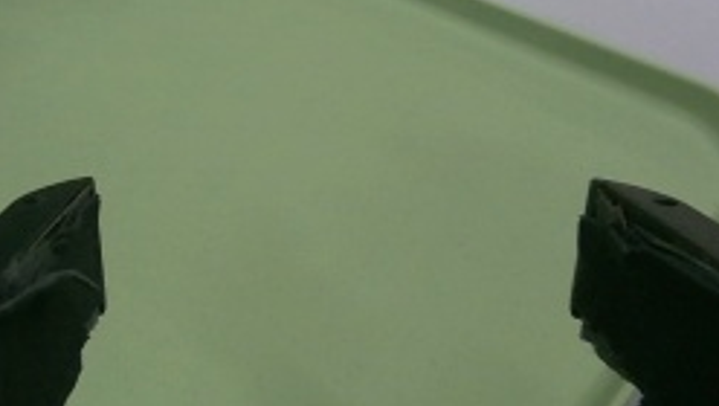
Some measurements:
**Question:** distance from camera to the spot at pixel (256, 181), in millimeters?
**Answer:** Depth: 235 millimeters.

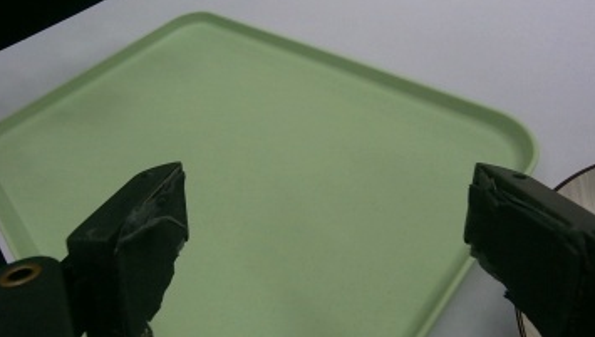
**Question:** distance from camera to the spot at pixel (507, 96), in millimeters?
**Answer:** Depth: 261 millimeters.

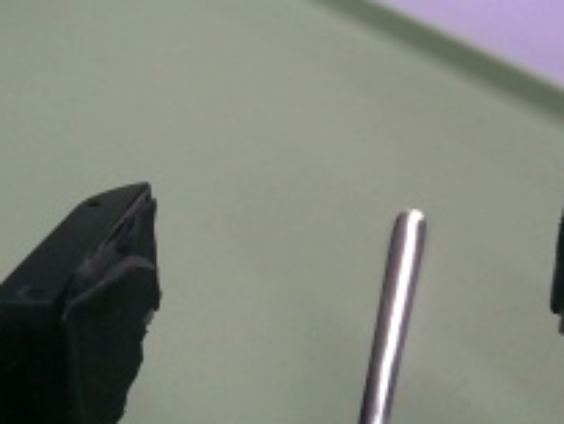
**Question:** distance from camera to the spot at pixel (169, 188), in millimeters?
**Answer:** Depth: 225 millimeters.

